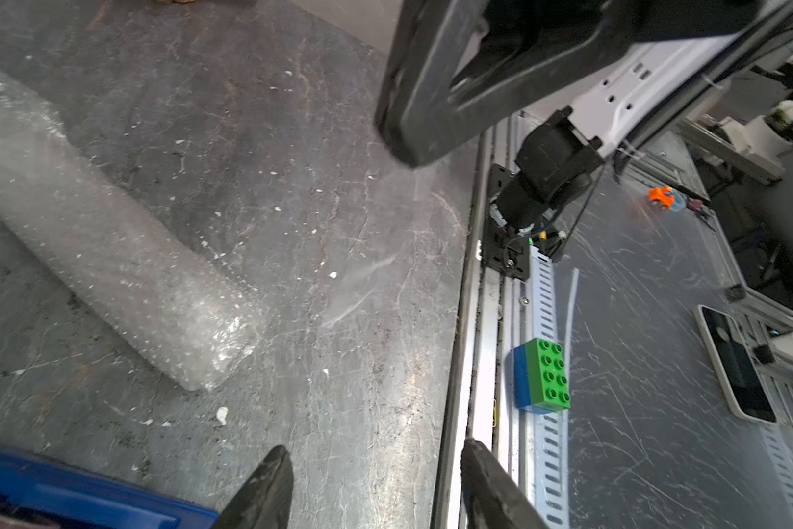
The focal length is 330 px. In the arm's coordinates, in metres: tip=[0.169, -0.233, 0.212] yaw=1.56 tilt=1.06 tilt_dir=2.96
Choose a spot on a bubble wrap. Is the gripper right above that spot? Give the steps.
Bubble wrap: pixel (85, 224)
Where the gripper would land: (301, 492)
Gap right in the image ≈ -0.179 m
Gap up in the image ≈ 0.151 m
Image right, in the arm's axes = (cos(yaw), sin(yaw)) = (cos(1.56), sin(1.56)) = (0.011, 1.000)
Image up, in the arm's axes = (-sin(yaw), cos(yaw)) = (-1.000, 0.011)
Move = gap right × image right + gap up × image up = -0.179 × (0.011, 1.000) + 0.151 × (-1.000, 0.011) = (-0.153, -0.177) m
New position = tip + move = (0.169, -0.233) + (-0.153, -0.177) = (0.016, -0.410) m
Length of the move = √((-0.153)² + (-0.177)²) = 0.234 m
Lined up (within 0.02 m)? 0.234 ≥ 0.02, so no
